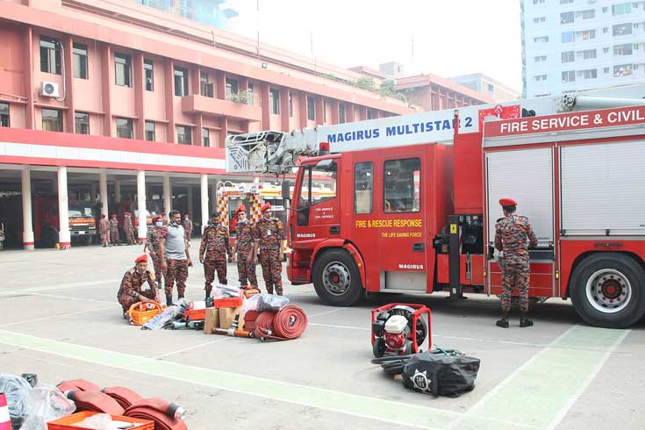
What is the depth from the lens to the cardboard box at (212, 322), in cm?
843.0
